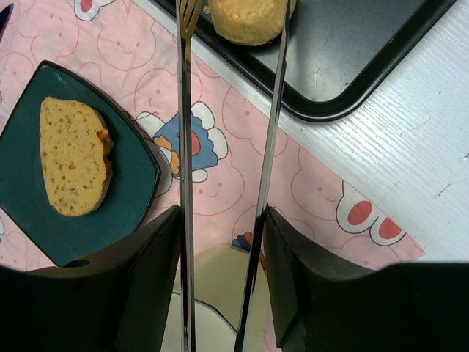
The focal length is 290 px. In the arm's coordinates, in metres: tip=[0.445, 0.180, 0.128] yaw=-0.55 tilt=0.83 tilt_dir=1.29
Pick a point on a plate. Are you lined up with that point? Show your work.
Plate: at (66, 238)
Going straight down, the gripper lands at: (261, 188)
Offset right in the picture ≈ -0.212 m
Offset up in the picture ≈ -0.063 m
Picture right, in the arm's axes = (cos(yaw), sin(yaw)) = (cos(-0.55), sin(-0.55)) = (0.853, -0.523)
Picture up, in the arm's axes = (-sin(yaw), cos(yaw)) = (0.523, 0.853)
Move = offset right * picture right + offset up * picture up = -0.212 * (0.853, -0.523) + (-0.063) * (0.523, 0.853) = (-0.214, 0.057) m
Goal = tip + move = (0.445, 0.180) + (-0.214, 0.057) = (0.231, 0.237) m
Distance to move = sqrt((-0.214)^2 + 0.057^2) = 0.221 m
Lined up (within 0.02 m)? 0.221 >= 0.02, so no
